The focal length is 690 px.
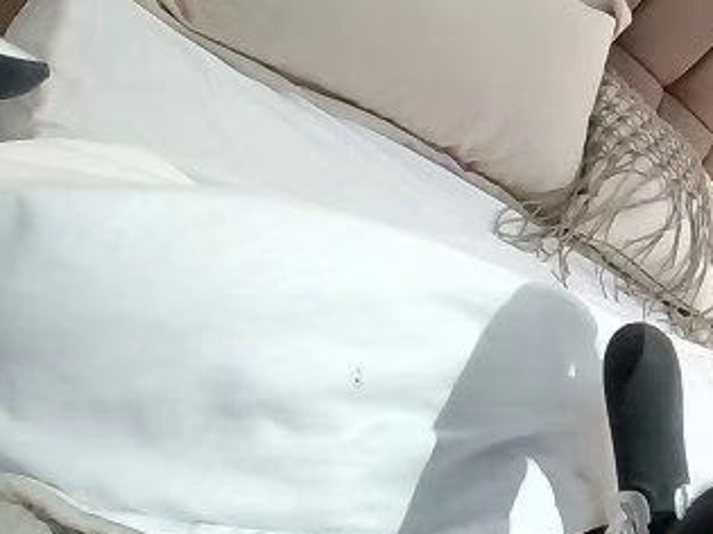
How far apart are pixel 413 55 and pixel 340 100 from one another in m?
0.104

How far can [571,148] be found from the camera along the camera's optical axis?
38.91 inches

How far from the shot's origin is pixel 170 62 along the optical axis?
704 millimetres

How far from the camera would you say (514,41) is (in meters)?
0.947

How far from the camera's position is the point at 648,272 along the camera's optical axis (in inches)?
40.51

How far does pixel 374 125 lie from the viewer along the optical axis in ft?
2.807

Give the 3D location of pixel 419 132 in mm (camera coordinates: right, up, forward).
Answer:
(82, 162, 887)

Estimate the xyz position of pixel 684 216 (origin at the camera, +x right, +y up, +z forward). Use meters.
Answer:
(0.518, 0.083, 1.051)

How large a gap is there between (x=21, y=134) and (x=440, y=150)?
48.5 cm

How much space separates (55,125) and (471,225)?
0.451m

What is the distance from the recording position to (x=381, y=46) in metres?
0.835

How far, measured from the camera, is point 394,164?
82.5 centimetres

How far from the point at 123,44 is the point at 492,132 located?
0.442 meters

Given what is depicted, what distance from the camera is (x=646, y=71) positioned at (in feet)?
4.099

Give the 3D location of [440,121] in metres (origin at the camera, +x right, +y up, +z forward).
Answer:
(0.107, 0.177, 0.885)

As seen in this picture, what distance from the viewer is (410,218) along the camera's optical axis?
0.763m
